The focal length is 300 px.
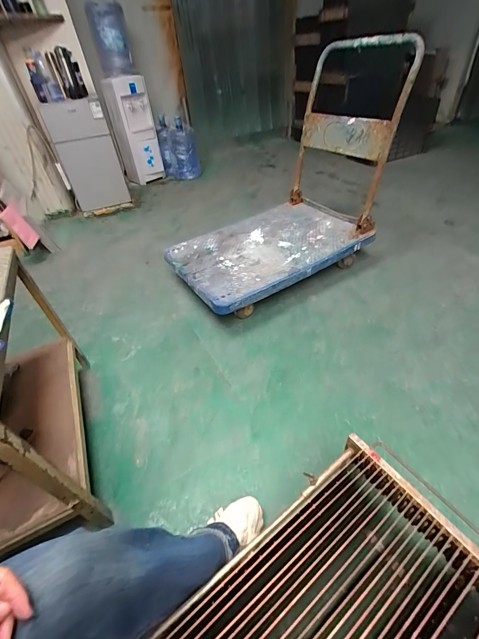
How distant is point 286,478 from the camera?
81.4 cm

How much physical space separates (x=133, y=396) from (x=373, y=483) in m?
0.80

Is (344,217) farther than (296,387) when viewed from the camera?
Yes

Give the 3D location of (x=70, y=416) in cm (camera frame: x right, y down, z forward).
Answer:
(-47.1, 27.0, 83.9)

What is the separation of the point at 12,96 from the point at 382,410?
2.46m

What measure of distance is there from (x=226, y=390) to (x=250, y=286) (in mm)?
427

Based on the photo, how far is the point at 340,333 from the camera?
1178mm

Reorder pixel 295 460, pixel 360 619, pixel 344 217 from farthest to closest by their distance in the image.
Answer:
pixel 344 217 > pixel 295 460 > pixel 360 619

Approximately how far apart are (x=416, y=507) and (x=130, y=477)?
724 millimetres

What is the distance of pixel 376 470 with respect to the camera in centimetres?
58.3

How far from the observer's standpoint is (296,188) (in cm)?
167.3

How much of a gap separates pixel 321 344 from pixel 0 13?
2.21 meters

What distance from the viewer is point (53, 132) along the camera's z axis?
189.3 centimetres

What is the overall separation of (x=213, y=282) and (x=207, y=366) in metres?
0.35

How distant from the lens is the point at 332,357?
43.40 inches

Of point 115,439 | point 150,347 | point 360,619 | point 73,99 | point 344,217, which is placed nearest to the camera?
point 360,619

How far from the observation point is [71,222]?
7.018 feet

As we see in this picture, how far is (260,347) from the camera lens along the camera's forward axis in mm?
1182

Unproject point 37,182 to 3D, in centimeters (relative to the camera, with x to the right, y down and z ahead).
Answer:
(-136.4, -92.8, 203.6)

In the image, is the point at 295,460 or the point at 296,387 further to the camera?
the point at 296,387

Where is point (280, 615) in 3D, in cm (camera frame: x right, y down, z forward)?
(6.2, 44.2, 45.0)

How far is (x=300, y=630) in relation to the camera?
1.433ft

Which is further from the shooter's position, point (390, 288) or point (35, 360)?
point (390, 288)
